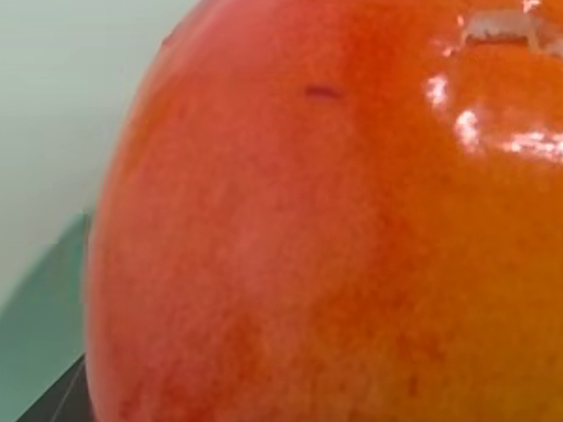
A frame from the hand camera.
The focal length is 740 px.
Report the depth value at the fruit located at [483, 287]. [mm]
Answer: That's 50 mm.
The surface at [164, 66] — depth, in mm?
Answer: I'd say 65 mm.
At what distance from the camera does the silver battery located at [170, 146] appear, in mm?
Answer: I don't see the silver battery anywhere in the frame.
